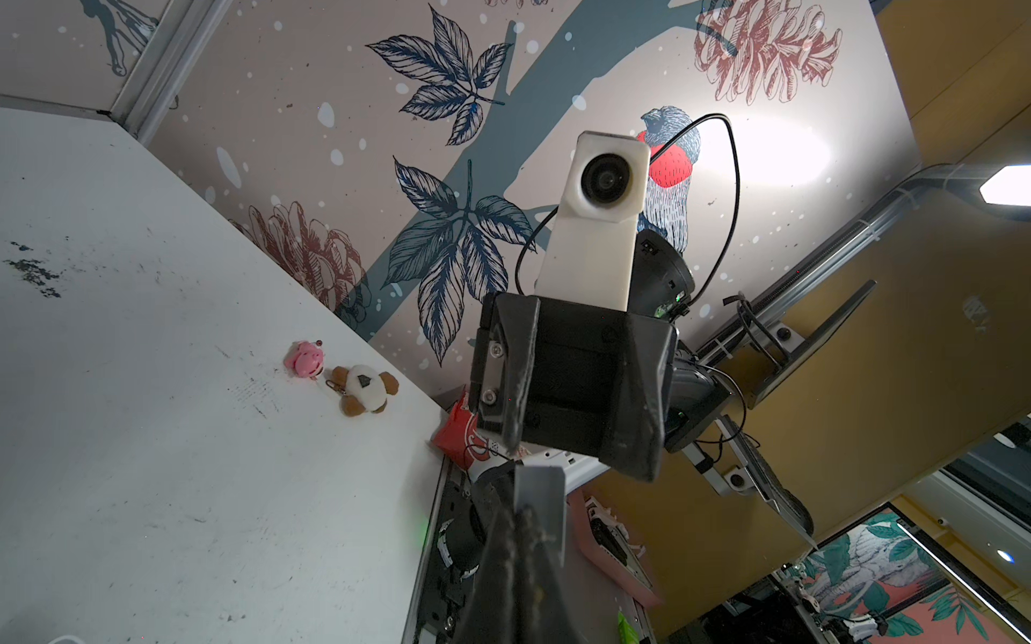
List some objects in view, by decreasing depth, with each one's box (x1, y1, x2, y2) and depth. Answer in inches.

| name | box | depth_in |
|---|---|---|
| pink box | [567, 489, 663, 609] | 31.2 |
| brown and white plush toy | [326, 365, 399, 416] | 21.3 |
| pink plush toy | [285, 340, 324, 379] | 19.7 |

